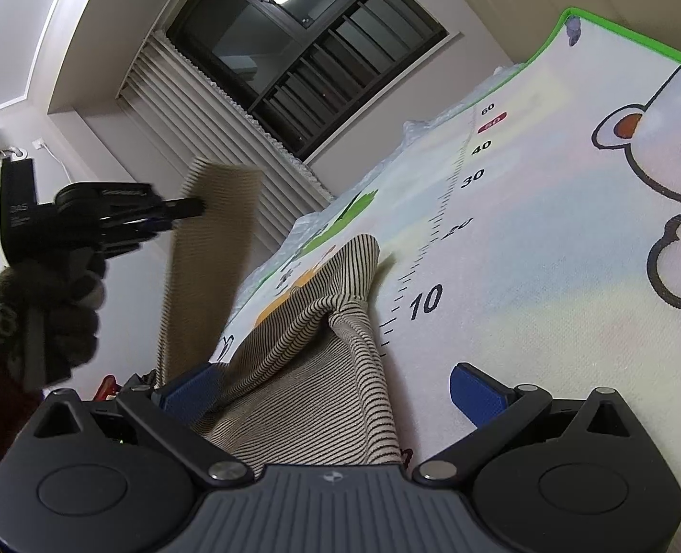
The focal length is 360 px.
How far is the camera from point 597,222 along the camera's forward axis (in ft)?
0.484

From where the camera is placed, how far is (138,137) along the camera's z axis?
2213 mm

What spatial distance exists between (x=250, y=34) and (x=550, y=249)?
262.5 centimetres

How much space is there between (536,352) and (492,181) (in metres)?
0.207

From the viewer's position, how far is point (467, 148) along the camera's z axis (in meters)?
0.428

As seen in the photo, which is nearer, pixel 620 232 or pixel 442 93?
pixel 620 232

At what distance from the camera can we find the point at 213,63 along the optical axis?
2.184m

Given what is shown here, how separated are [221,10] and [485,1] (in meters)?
2.168

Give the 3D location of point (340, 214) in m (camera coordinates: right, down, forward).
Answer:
(0.001, -0.151, 0.855)

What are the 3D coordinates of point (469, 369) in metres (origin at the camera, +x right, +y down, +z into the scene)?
(0.044, 0.032, 0.114)

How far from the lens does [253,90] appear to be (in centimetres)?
225.8

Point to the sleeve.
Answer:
(209, 254)

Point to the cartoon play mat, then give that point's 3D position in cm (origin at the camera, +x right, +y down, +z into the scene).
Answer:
(544, 254), at (10.9, -1.2, 16.7)

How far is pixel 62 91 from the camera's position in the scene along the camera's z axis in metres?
1.549

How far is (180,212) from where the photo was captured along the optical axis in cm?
24.1

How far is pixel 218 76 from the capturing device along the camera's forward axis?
221.7 centimetres

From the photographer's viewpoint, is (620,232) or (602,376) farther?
(620,232)

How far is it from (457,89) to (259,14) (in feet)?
4.710

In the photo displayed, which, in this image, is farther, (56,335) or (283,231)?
(283,231)
